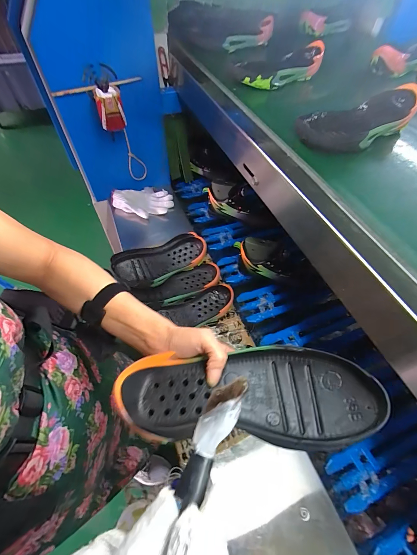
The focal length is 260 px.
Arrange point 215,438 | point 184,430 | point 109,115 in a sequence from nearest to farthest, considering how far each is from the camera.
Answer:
1. point 215,438
2. point 184,430
3. point 109,115

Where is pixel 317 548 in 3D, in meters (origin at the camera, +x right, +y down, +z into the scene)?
(0.185, 0.461, 0.449)

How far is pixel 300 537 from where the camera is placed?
455 mm

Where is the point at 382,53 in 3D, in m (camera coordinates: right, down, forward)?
(0.400, -0.515, 0.608)

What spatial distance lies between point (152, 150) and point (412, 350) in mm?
943

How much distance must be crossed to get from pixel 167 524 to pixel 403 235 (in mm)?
384

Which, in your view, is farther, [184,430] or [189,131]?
[189,131]

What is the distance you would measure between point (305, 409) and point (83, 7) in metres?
1.029

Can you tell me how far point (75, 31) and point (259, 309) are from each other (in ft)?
3.115

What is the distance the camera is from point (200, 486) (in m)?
0.162

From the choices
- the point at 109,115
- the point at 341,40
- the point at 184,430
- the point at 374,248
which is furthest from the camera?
the point at 341,40

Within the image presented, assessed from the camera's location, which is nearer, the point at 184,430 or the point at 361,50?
the point at 184,430

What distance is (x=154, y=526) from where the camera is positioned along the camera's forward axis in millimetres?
147

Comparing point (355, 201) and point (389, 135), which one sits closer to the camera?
point (355, 201)

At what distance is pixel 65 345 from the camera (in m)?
0.402

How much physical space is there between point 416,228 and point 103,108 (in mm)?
735

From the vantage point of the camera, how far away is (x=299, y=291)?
74.4 centimetres

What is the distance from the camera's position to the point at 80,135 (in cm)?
78.9

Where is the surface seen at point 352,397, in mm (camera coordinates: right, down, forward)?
(134, 111, 246)

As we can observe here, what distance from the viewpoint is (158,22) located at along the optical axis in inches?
27.37

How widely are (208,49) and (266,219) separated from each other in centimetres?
47.5

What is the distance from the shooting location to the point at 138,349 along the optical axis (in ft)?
1.134

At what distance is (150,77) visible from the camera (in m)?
0.735
